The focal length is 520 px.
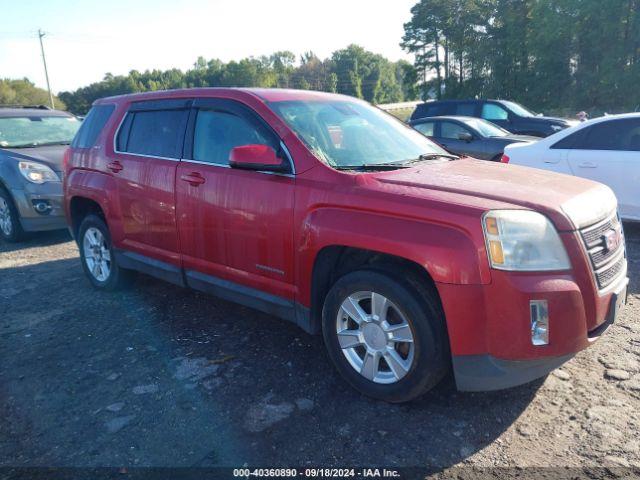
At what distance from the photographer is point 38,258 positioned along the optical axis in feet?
22.0

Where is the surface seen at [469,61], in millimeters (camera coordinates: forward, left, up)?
(50500, -14506, 17320)

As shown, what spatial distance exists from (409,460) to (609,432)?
1.10 meters

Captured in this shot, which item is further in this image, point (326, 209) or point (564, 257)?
point (326, 209)

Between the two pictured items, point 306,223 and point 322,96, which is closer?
point 306,223

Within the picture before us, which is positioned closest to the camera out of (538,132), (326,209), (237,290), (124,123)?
(326,209)

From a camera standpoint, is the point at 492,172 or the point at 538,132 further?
the point at 538,132

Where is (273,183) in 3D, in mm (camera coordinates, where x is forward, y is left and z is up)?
(3426, 306, 372)

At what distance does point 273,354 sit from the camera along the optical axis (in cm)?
378

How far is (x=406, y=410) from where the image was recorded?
9.90 feet

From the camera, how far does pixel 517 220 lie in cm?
261

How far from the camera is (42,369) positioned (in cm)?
368

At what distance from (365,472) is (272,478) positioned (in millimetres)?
450

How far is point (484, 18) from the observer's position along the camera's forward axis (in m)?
48.6

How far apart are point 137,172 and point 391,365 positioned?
2.76 metres

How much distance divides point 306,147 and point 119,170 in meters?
2.11

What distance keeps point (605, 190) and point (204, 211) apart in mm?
2721

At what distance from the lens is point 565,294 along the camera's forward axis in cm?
255

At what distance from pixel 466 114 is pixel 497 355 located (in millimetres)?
12883

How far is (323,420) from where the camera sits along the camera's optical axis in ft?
9.70

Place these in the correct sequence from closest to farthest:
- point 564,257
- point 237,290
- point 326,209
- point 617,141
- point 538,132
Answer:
point 564,257 < point 326,209 < point 237,290 < point 617,141 < point 538,132

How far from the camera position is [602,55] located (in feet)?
114

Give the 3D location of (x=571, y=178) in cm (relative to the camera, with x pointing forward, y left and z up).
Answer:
(344, -166, 41)
